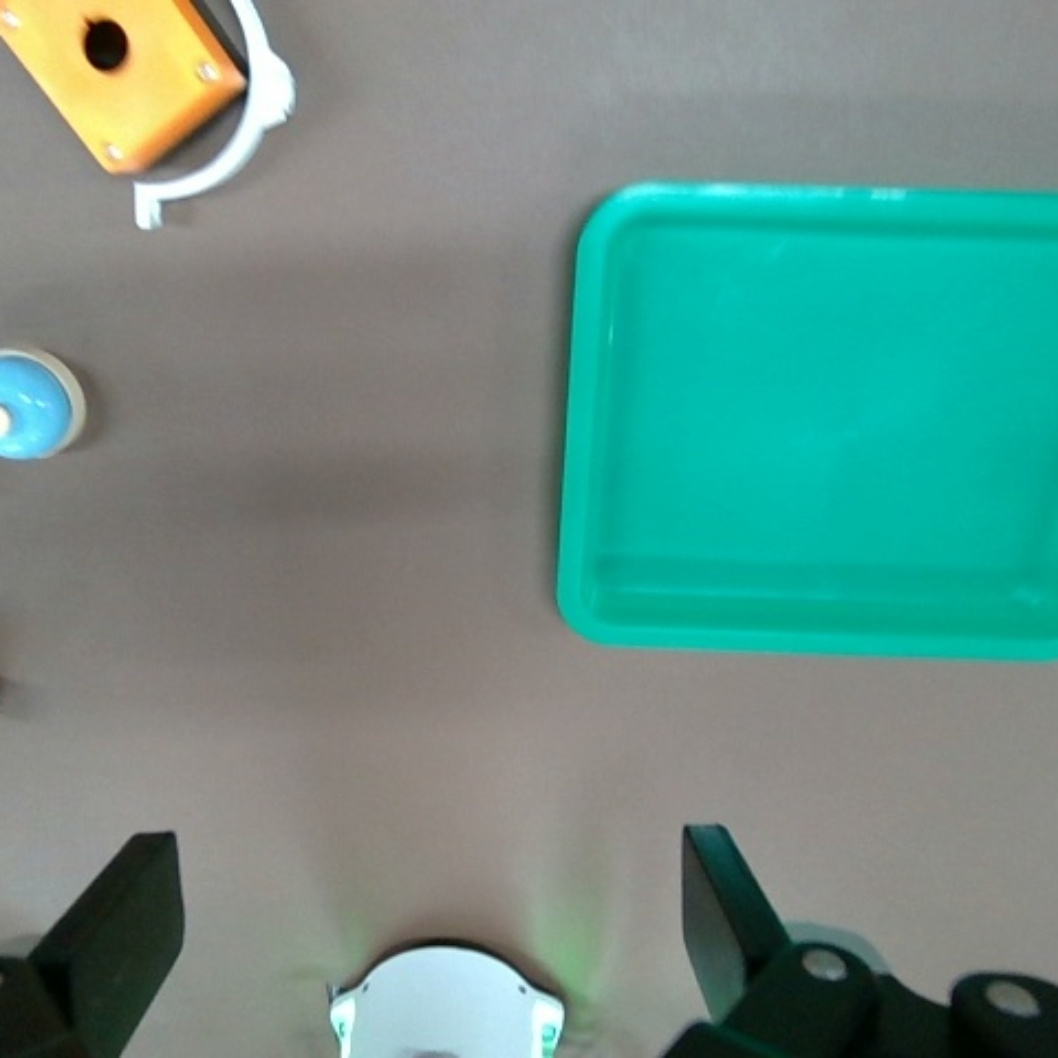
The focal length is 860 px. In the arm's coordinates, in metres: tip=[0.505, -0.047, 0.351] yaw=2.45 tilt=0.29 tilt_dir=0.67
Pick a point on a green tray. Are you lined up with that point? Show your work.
Green tray: pixel (876, 419)
Where the gripper would land: (498, 396)
Error right in the picture ~ 0.217 m
Error up in the picture ~ -0.014 m
Picture right, in the arm's axes = (cos(yaw), sin(yaw)) = (cos(2.45), sin(2.45)) = (-0.770, 0.638)
Picture up, in the arm's axes = (-sin(yaw), cos(yaw)) = (-0.638, -0.770)
Move = error right * picture right + error up * picture up = 0.217 * (-0.770, 0.638) + (-0.014) * (-0.638, -0.770) = (-0.158, 0.149) m
New position = tip + move = (0.505, -0.047) + (-0.158, 0.149) = (0.347, 0.102) m
Length of the move = sqrt((-0.158)**2 + 0.149**2) = 0.217 m
Lined up (within 0.02 m)? 0.217 >= 0.02, so no
